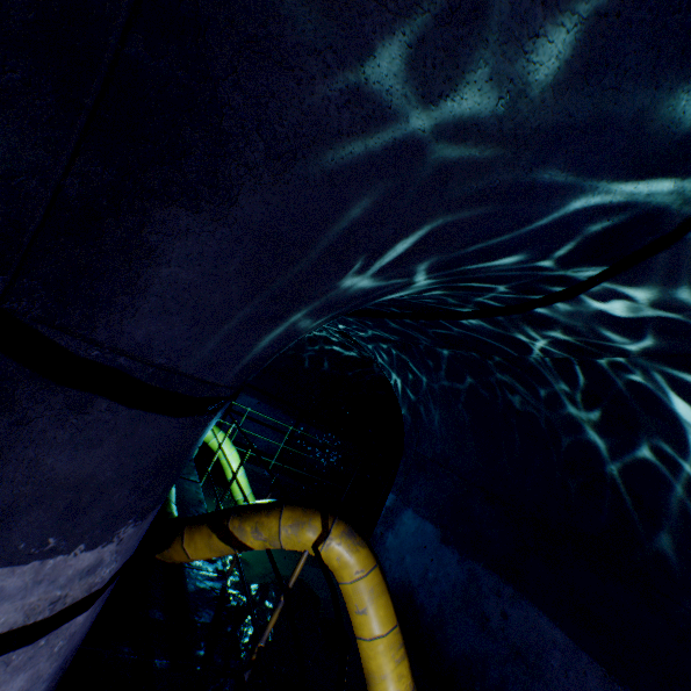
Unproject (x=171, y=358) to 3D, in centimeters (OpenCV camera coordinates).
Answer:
(-76, 5, 161)

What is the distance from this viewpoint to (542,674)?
13.3 feet

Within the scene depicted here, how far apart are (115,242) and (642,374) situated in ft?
12.2

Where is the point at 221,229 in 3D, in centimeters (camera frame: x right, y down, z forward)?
(-46, -43, 135)

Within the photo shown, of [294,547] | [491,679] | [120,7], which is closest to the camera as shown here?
[120,7]

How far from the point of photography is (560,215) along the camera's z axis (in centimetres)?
173

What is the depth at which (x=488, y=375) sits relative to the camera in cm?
516

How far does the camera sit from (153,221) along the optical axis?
1.24 m

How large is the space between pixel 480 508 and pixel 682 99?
563cm

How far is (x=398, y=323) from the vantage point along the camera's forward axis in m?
5.16

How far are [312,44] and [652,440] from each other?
408 cm

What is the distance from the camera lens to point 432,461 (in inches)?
266

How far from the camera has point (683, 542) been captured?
332 cm

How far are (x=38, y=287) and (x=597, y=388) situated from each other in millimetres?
4265

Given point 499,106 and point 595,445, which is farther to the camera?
point 595,445

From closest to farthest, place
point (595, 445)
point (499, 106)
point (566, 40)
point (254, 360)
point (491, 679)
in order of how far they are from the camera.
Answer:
point (566, 40) → point (499, 106) → point (254, 360) → point (595, 445) → point (491, 679)

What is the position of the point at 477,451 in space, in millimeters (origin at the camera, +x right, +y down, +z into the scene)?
(2077, 1661, 5904)

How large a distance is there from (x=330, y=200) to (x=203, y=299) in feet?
2.13

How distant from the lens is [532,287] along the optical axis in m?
2.69

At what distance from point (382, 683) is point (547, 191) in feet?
12.4

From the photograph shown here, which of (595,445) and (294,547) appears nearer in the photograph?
(294,547)

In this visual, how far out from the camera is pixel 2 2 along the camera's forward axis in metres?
0.90

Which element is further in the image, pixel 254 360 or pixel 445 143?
pixel 254 360
